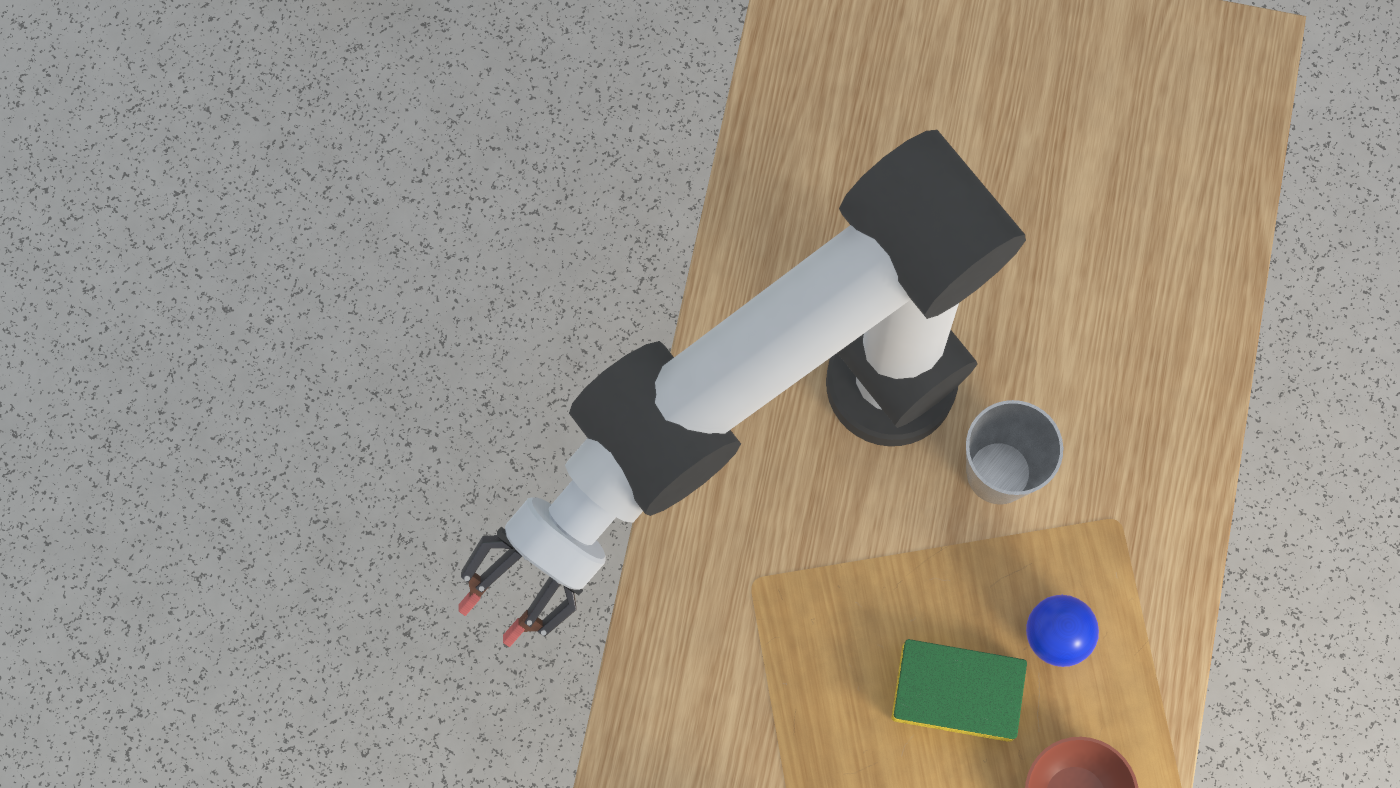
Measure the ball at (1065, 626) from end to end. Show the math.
Actual size ≈ 6.5 cm
Edge pixels: (1037, 655), (1087, 605)
Size in pixels = √((1087 − 1037)² + (655 − 605)²) = 71 px
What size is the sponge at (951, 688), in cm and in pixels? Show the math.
Actual size ≈ 11.6 cm
Edge pixels: (897, 679), (1021, 701)
Size in pixels = √((1021 − 897)² + (701 − 679)²) = 126 px
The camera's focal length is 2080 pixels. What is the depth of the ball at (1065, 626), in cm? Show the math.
Distance = focal length × actual size ÷ size in pixels = 2080 × 6.5 ÷ 71 = 190.4 cm
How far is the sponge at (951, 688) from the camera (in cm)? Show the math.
Distance = focal length × actual size ÷ size in pixels = 2080 × 11.6 ÷ 126 = 191.5 cm
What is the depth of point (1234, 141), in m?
2.101
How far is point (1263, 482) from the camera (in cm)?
265.2
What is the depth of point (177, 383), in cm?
269.0
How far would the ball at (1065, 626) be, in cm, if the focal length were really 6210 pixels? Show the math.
Distance = focal length × actual size ÷ size in pixels = 6210 × 6.5 ÷ 71 = 568.5 cm
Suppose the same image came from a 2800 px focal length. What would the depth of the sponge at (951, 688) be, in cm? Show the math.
Distance = focal length × actual size ÷ size in pixels = 2800 × 11.6 ÷ 126 = 257.8 cm
